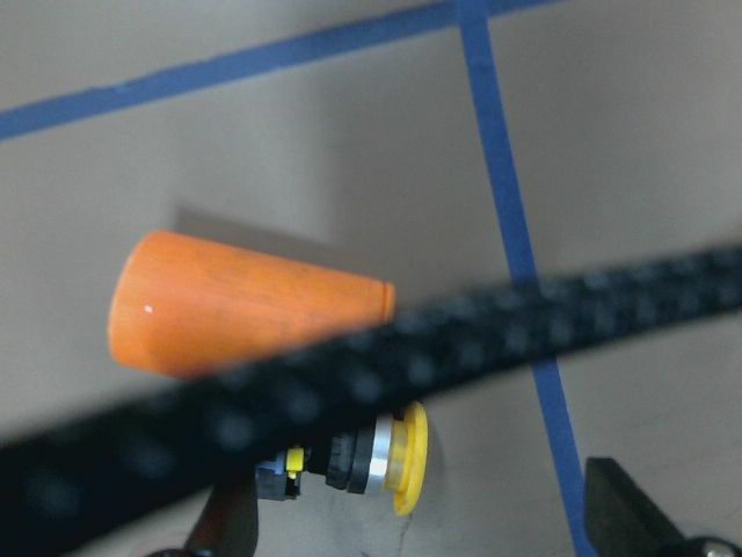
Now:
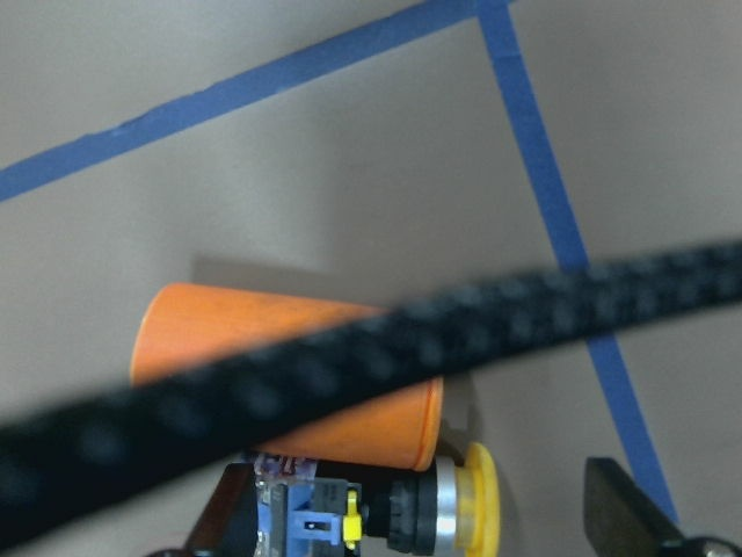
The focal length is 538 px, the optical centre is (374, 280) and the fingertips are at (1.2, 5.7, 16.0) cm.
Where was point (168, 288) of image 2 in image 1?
[153, 234]
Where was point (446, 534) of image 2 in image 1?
[378, 475]
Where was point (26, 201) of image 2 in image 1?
[27, 141]
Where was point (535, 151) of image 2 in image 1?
[496, 151]
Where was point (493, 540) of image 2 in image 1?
[417, 482]
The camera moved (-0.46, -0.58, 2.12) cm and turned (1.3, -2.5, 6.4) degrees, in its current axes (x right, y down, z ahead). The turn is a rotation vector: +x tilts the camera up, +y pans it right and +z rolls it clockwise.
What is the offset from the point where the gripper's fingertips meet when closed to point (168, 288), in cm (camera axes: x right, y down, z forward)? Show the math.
In image 1: (153, 234)
Lens distortion: small
Corrected for the turn = (153, 234) rotated by (-1.3, 2.5, -6.4) degrees = (177, 270)
Parallax in y = 270 - 288 = -18 px
Pixels from centre = 270 - 280 = -10 px
Depth = (focal length × move down - pixels from centre × move ahead) / parallax = (538 × (-0.58) - (-10) × 2.12) / (-18) = (-312.04 - (-21.2)) / (-18) = -290.84 / (-18) = 16.2 cm
Right of the camera = (x - centre x) × depth / focal length = (168 - 374) × 16.2 / 538 = -6.2 cm
Down from the camera = (y - centre y) × depth / focal length = (288 - 280) × 16.2 / 538 = 0.2 cm
From the fingertips = (right, down, depth) - fingertips = (-6.2, 0.2, 16.2) - (1.2, 5.7, 16.0) = (-7.4, -5.5, 0.2) cm
Is that point where the fingertips would close? no
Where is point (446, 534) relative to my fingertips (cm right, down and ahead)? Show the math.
In image 1: (378, 475)
Lens distortion: small
Corrected for the turn = (378, 475) rotated by (-1.3, 2.5, -6.4) degrees = (424, 486)
Parallax in y = 486 - 534 = -48 px
Pixels from centre = 486 - 280 = 206 px
Depth = (focal length × move down - pixels from centre × move ahead) / parallax = (538 × (-0.58) - 206 × 2.12) / (-48) = (-312.04 - 436.72) / (-48) = -748.76 / (-48) = 15.6 cm
Right of the camera = (x - centre x) × depth / focal length = (446 - 374) × 15.6 / 538 = 2.1 cm
Down from the camera = (y - centre y) × depth / focal length = (534 - 280) × 15.6 / 538 = 7.4 cm
From the fingertips = (right, down, depth) - fingertips = (2.1, 7.4, 15.6) - (1.2, 5.7, 16.0) = (0.9, 1.7, -0.4) cm
Is that point where the fingertips would close? maybe
